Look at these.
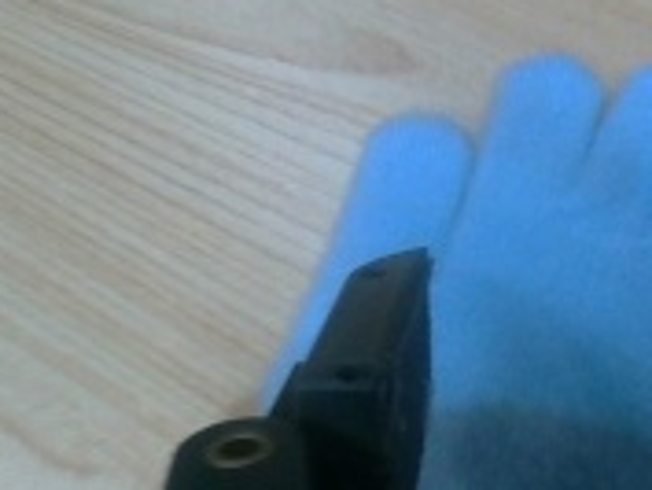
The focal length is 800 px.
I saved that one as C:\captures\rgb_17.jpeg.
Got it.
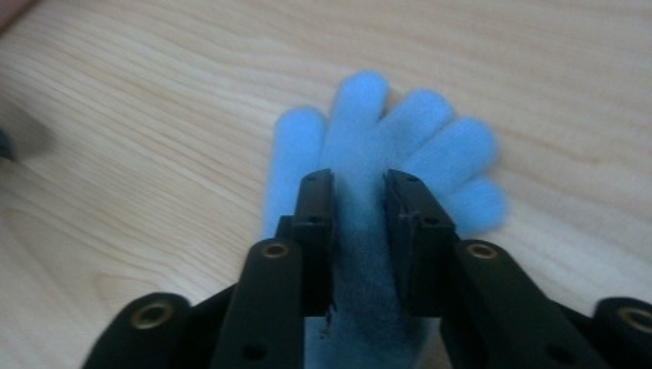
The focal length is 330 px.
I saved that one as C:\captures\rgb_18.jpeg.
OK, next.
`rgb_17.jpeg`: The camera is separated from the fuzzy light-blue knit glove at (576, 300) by 4.3 inches.
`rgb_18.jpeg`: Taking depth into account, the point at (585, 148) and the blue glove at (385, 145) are 3.1 inches apart.
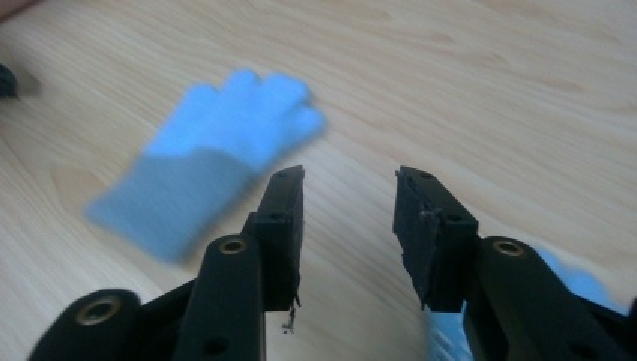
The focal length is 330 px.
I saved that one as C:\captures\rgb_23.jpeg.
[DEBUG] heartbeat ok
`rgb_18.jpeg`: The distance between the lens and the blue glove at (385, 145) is 4.5 inches.
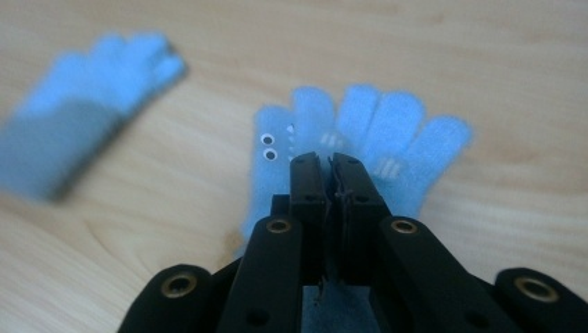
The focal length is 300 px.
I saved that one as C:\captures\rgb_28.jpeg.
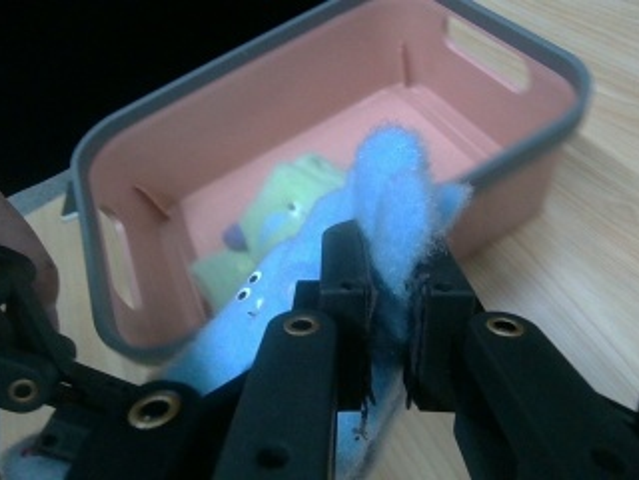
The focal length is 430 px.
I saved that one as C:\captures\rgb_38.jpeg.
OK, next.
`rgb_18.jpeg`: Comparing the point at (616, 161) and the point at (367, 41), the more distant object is the point at (367, 41).
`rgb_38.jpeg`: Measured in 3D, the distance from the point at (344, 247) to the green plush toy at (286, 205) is 6.8 inches.
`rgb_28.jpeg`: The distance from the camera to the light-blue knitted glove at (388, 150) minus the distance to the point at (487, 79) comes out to -1.5 inches.
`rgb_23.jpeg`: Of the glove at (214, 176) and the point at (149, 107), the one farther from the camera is the point at (149, 107).
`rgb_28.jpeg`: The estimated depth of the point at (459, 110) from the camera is 7.0 inches.
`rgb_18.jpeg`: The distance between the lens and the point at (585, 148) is 4.9 inches.
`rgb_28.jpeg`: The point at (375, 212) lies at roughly 3.1 inches from the camera.
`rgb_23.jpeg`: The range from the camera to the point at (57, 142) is 7.9 inches.
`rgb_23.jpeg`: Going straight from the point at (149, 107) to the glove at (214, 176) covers 3.1 inches.
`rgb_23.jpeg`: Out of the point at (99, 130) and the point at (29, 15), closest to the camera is the point at (99, 130).
